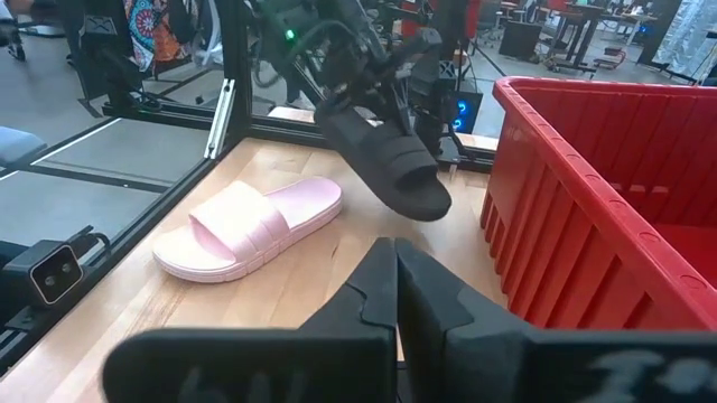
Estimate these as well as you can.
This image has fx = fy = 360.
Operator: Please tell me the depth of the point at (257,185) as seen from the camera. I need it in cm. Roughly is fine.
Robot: Maybe 58 centimeters.
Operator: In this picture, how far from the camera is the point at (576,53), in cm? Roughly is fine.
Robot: It's 451 centimeters away.
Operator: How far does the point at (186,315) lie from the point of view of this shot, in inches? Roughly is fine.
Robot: Its depth is about 14 inches.
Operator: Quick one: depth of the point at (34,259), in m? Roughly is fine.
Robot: Maybe 0.32 meters.
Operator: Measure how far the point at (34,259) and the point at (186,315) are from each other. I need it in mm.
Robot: The distance is about 139 millimeters.
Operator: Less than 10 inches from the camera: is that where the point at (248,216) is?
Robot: No.
